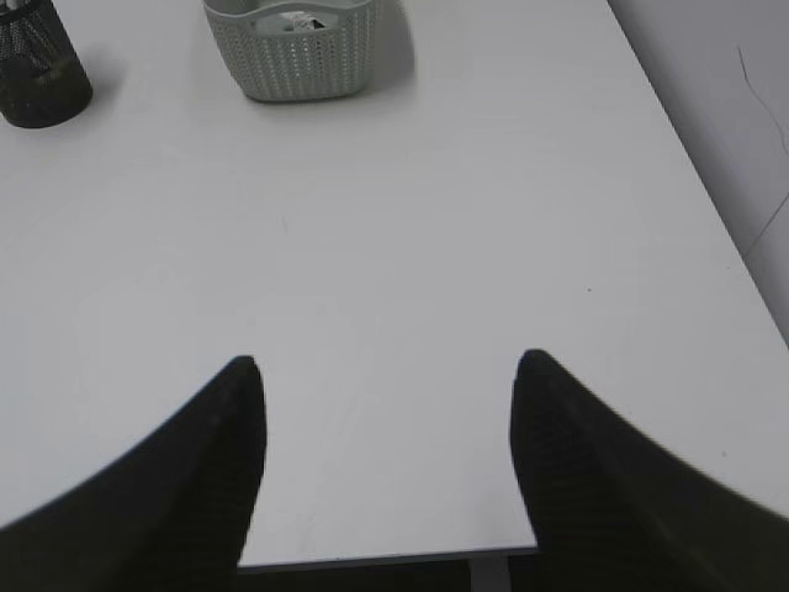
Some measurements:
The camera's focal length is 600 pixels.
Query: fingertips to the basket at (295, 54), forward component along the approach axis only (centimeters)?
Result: 42.4 centimeters in the pointing direction.
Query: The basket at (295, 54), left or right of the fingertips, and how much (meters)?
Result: 0.070 meters left to line up with the basket at (295, 54).
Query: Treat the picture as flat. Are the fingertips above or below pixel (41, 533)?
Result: The fingertips appear above pixel (41, 533) in the picture.
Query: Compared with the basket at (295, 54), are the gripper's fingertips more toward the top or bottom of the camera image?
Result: The gripper's fingertips are closer to the bottom edge than the basket at (295, 54).
